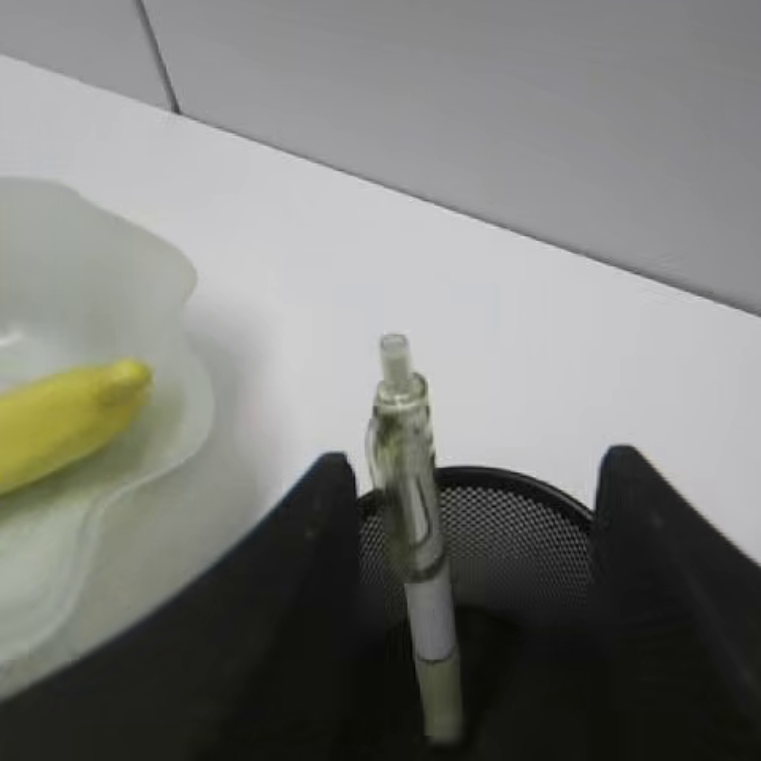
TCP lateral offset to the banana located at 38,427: 136mm to the left
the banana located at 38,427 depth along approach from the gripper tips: 117mm
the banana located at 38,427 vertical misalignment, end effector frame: 49mm down
